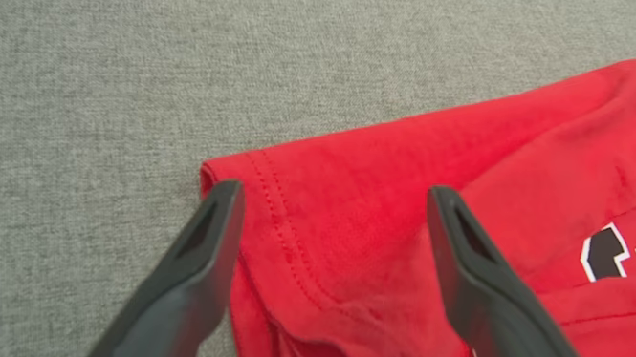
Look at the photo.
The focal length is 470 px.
Prompt: Say the depth of pixel column 600, row 335. (Unit: centimeters)
Response: 16.5 cm.

Prompt: Who is nearer to the camera, pixel column 257, row 109 or pixel column 465, row 107?
Response: Pixel column 257, row 109.

Prompt: For this image, determine the depth of pixel column 517, row 329. (Unit: centimeters)
Response: 7.4 cm.

Prompt: Pixel column 382, row 228 or pixel column 323, row 317, farther from camera?
Response: Pixel column 382, row 228.

Prompt: Pixel column 473, row 125 — depth in centimeters?
Response: 18.4 cm.

Prompt: How far is pixel column 517, row 329 from pixel column 323, row 317 in centimeters?
Response: 6.7 cm.

